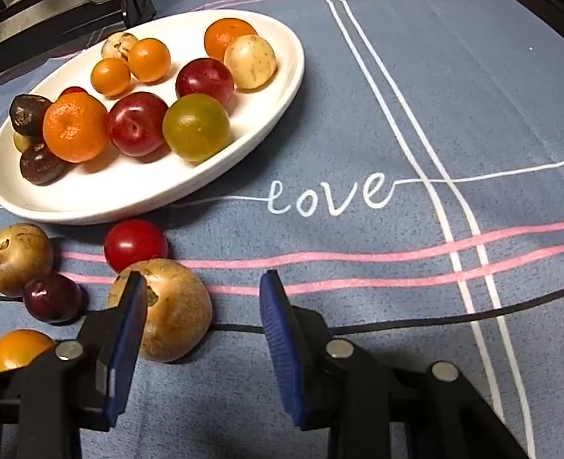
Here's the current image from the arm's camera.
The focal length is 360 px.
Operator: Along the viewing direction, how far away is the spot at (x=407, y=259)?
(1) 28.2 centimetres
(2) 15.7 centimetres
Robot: (2) 15.7 centimetres
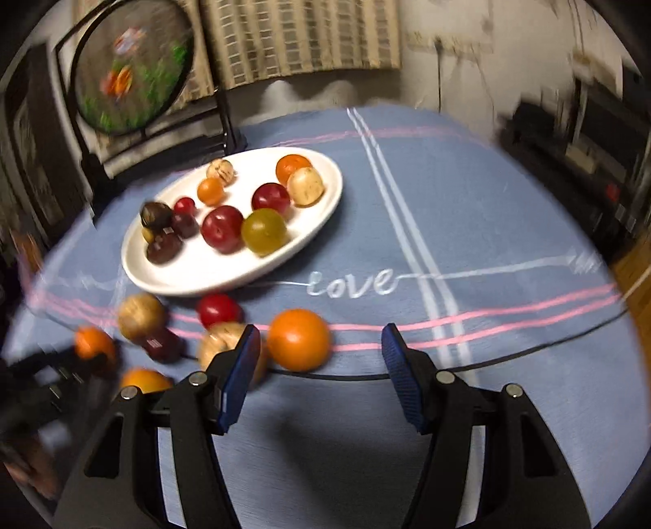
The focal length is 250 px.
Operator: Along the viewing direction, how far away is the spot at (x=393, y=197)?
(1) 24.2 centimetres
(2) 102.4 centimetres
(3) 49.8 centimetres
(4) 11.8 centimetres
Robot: (1) 24.2 centimetres
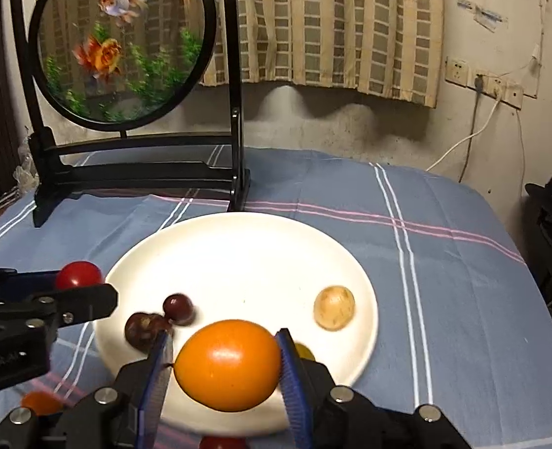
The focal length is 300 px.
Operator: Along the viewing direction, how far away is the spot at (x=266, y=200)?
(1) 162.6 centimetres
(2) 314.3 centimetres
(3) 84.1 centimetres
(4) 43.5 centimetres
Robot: (4) 43.5 centimetres
